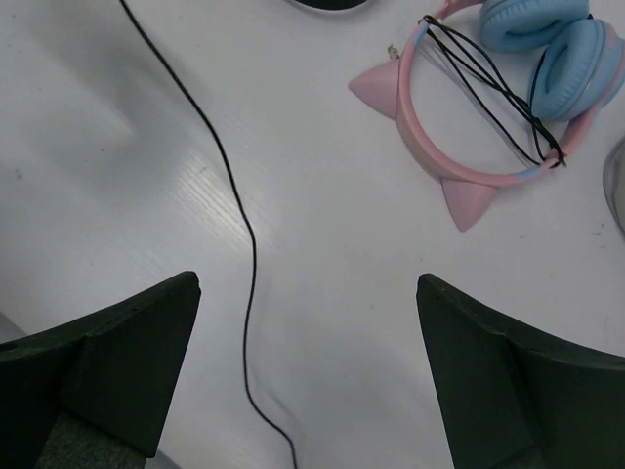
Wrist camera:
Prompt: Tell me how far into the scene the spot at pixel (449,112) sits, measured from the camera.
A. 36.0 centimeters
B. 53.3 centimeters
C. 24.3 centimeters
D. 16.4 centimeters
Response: A

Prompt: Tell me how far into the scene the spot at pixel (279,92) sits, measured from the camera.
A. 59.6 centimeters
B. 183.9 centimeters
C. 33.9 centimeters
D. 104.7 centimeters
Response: C

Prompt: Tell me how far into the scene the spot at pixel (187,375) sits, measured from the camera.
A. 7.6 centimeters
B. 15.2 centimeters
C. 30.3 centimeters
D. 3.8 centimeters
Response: C

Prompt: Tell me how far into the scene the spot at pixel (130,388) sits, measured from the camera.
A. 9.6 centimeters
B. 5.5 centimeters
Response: A

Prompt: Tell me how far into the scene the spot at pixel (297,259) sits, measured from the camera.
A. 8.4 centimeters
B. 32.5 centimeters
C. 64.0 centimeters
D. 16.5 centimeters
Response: B

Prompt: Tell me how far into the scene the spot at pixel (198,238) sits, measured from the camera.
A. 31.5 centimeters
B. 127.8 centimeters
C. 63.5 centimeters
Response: A

